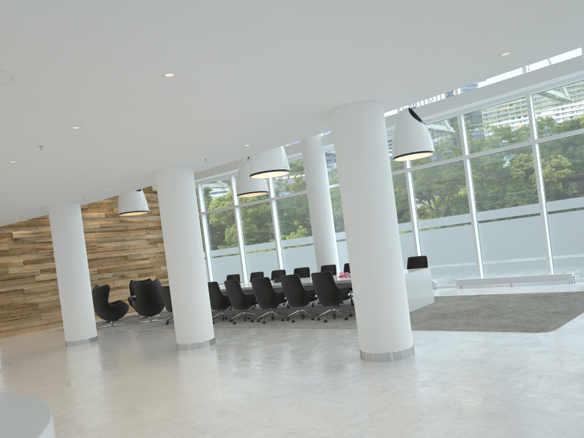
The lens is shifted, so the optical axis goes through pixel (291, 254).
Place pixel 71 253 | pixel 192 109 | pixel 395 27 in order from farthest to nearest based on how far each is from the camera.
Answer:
1. pixel 71 253
2. pixel 192 109
3. pixel 395 27

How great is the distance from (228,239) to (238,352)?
33.7 ft

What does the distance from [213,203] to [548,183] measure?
1082cm

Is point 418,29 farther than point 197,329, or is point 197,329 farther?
point 197,329

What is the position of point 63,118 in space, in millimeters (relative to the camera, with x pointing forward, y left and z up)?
(5230, 2362, 1397)

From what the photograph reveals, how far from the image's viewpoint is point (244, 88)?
5008mm

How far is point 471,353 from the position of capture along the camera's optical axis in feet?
19.3

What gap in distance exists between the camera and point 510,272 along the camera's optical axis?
39.2 ft

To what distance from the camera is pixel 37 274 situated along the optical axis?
15.3 metres

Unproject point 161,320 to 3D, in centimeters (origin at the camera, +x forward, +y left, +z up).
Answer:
(1371, 353, -179)

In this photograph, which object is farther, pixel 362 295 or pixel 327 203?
pixel 327 203

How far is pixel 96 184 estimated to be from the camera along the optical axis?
9.26 m

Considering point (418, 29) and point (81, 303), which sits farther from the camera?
point (81, 303)

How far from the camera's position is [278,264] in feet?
53.5

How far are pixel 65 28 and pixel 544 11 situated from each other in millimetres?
3624

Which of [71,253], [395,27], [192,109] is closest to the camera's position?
[395,27]

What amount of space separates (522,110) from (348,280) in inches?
228

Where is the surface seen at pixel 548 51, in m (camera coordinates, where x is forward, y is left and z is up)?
(5.04, -2.55, 2.02)

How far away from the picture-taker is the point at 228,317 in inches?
452

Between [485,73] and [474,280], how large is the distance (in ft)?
24.6

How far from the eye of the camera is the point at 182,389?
19.4 ft

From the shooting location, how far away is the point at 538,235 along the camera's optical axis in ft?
37.7

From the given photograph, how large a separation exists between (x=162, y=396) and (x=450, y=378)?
10.3 ft
